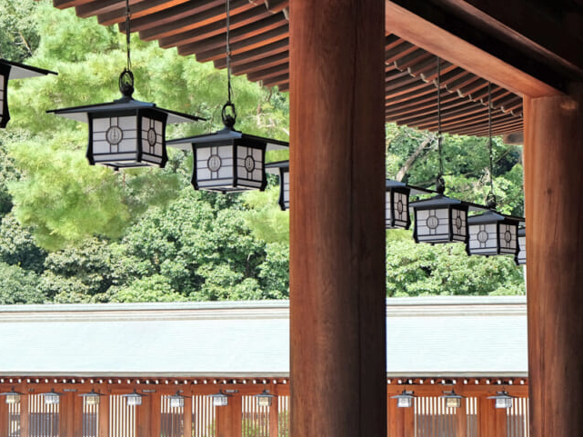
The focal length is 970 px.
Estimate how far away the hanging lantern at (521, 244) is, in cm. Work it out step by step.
Edges: (520, 224), (521, 265)
Actual size ≈ 40.6 cm
Size in the image = √((521 - 520)² + (265 - 224)²) = 41 px
Distance from the camera = focal length × actual size / size in the image = 970 × 40.6 / 41 = 960.5 cm
